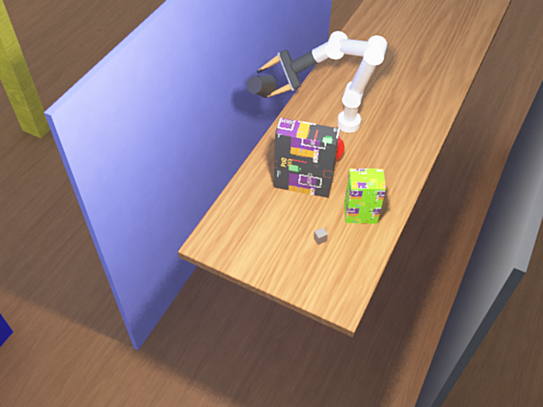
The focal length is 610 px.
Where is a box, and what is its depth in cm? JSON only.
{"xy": [364, 196], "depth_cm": 157.1}
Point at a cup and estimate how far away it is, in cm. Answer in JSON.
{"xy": [261, 85], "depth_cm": 183.1}
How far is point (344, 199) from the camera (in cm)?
168.2
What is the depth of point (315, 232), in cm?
160.4
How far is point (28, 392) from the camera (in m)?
2.25
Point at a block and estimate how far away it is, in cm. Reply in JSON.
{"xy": [320, 236], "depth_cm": 159.6}
